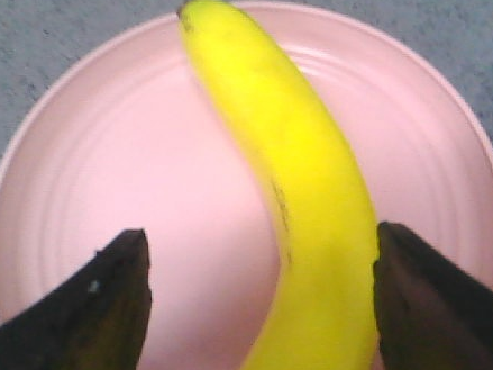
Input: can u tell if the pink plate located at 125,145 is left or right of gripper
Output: Left
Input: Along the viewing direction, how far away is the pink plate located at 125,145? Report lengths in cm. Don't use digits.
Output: Twenty-five centimetres
